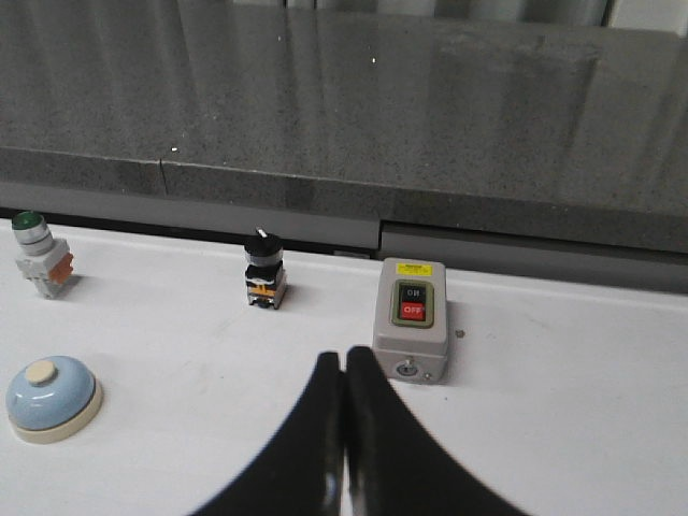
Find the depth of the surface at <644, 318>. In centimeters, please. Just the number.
49.9
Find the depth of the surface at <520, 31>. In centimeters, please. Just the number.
92.9
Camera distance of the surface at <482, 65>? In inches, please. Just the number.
31.1
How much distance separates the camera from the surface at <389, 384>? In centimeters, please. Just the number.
9.4
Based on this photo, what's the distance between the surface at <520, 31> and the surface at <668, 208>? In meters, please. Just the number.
0.565
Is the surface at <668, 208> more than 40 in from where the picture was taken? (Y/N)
N.
